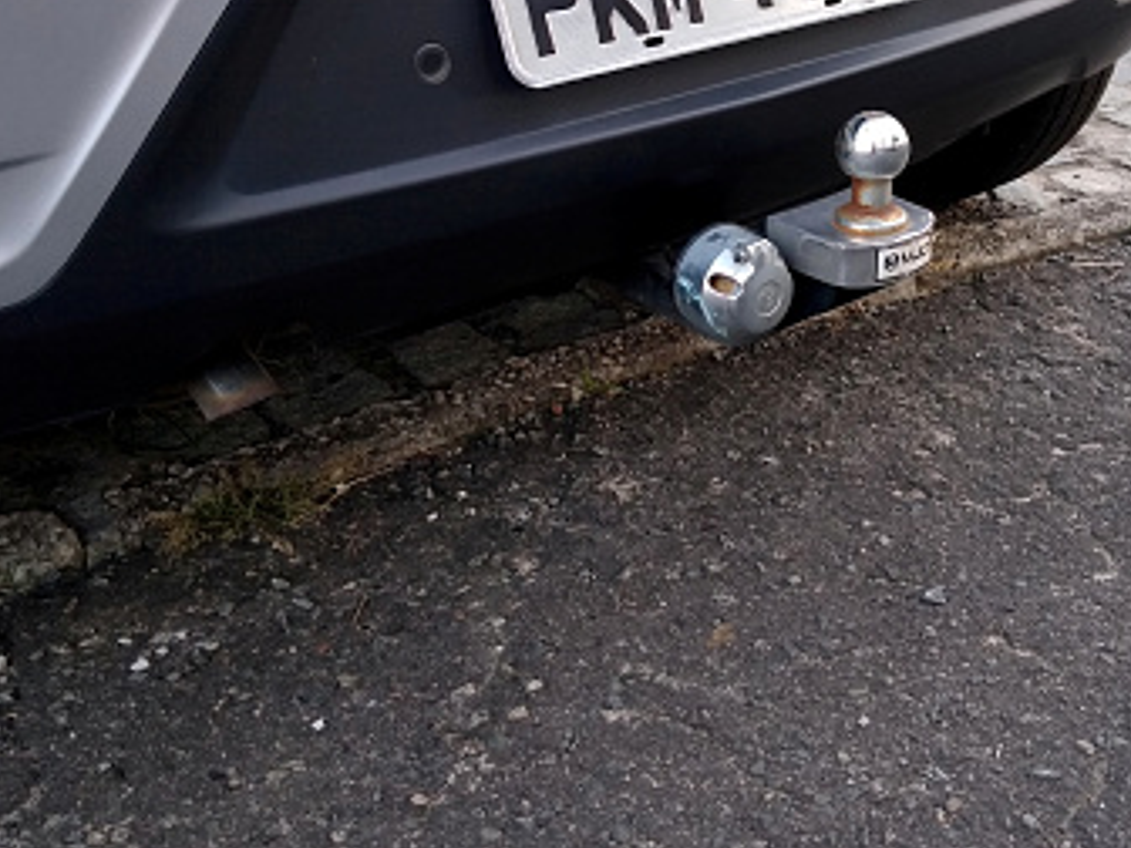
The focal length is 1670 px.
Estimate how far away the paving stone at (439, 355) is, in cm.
238.3
